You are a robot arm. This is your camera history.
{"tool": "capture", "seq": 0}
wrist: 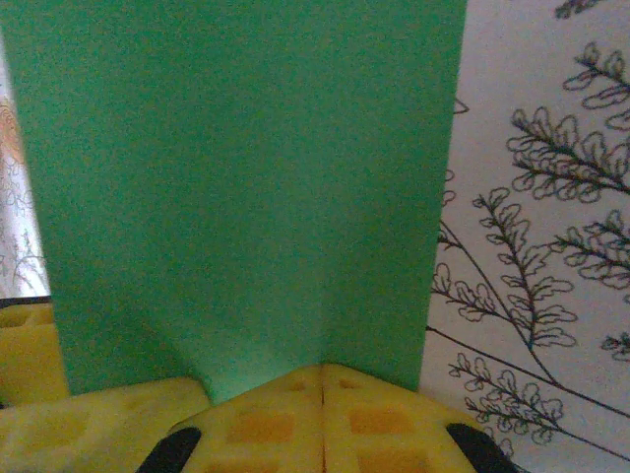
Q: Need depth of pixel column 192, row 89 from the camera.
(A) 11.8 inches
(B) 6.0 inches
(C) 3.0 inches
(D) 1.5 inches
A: (C)
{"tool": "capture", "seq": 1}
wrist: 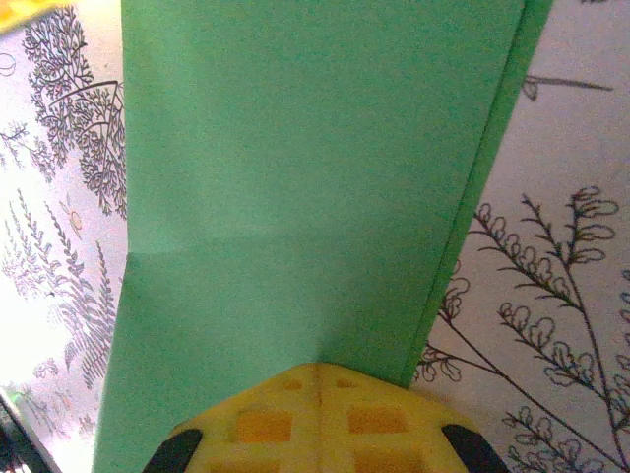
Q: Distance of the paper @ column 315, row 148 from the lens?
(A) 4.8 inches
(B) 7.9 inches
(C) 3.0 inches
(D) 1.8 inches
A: (C)
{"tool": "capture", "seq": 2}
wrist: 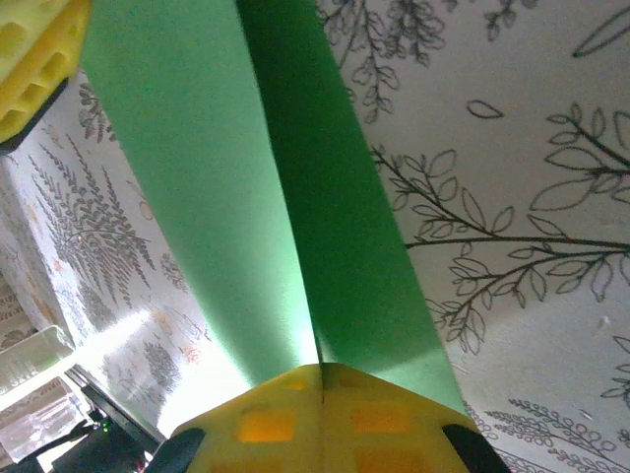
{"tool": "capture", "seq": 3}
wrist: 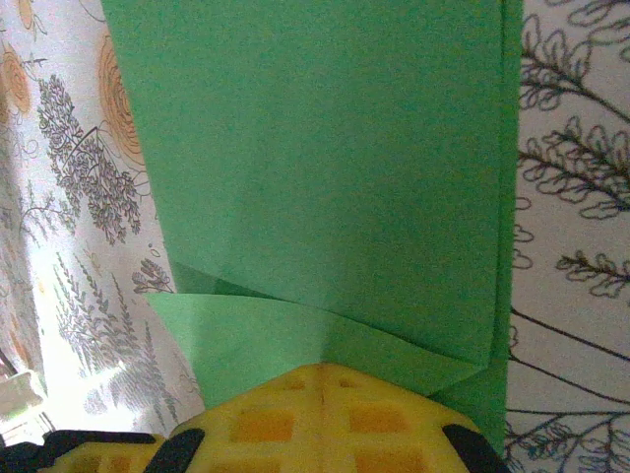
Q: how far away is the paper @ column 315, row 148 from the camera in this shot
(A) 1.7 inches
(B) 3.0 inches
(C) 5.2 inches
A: (B)
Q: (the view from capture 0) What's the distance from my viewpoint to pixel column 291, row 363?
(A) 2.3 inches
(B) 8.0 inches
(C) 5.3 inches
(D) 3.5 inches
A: (D)
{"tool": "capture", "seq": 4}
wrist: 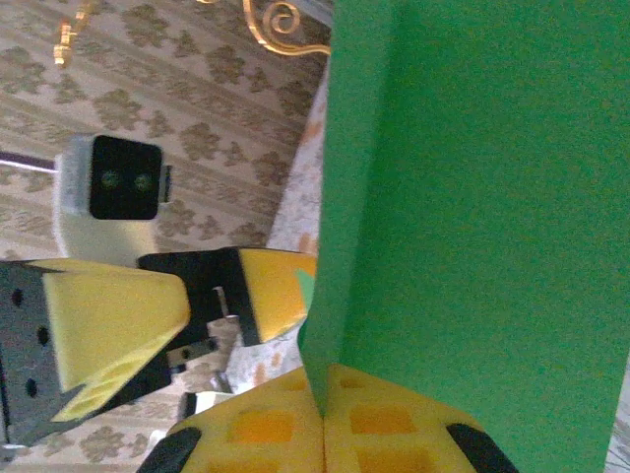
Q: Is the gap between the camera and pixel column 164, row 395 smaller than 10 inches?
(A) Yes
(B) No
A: (B)
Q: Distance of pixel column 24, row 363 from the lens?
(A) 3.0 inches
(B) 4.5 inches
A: (B)
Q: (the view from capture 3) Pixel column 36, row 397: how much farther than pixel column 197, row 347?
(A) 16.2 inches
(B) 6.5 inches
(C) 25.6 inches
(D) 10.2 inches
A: (D)
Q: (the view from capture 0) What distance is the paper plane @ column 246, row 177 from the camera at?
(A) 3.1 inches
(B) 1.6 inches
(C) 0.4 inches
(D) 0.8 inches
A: (A)
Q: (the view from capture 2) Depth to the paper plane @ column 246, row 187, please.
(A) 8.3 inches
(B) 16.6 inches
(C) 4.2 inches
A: (C)
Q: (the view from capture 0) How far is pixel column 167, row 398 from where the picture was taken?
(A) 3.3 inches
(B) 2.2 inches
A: (A)
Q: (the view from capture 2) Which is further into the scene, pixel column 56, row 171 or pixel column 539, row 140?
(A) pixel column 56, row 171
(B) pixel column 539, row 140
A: (A)
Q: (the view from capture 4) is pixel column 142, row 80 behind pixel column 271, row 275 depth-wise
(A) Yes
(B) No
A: (A)
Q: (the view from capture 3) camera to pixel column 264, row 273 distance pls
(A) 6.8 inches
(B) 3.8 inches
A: (B)
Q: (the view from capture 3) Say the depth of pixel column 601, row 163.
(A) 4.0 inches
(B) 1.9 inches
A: (B)
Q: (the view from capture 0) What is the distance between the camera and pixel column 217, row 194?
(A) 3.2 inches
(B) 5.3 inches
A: (A)
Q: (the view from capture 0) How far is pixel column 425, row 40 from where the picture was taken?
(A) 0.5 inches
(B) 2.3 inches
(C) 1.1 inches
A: (B)
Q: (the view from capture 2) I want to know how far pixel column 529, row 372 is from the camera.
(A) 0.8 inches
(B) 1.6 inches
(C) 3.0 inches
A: (C)
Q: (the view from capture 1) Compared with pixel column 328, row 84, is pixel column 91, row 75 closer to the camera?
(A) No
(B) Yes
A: (A)
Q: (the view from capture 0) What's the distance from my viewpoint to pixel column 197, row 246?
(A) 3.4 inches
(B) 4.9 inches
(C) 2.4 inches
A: (A)
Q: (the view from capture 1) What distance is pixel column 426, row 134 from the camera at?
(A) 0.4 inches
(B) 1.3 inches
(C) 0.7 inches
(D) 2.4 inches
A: (D)
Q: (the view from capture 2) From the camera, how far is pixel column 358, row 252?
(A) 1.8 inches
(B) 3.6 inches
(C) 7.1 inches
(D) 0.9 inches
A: (B)
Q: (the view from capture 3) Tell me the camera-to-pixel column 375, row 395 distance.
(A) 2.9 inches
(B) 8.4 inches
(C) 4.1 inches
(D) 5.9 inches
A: (A)
